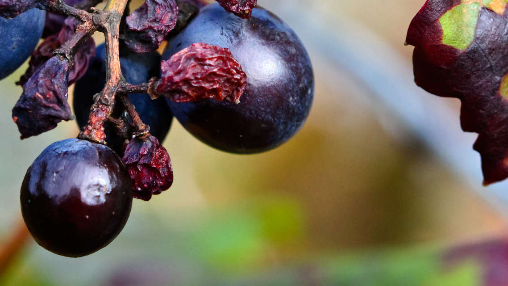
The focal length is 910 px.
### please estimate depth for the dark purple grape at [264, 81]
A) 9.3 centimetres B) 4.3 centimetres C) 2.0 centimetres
A

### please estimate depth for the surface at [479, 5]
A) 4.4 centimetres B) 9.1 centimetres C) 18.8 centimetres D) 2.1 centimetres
B

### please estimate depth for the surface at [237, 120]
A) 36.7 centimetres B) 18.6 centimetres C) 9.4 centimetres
C

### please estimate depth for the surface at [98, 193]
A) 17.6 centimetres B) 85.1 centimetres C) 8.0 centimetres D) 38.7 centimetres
C

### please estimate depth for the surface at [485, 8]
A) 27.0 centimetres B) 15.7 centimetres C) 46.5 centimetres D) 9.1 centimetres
D

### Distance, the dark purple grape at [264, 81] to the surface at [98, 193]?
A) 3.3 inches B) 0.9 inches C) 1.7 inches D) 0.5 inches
B

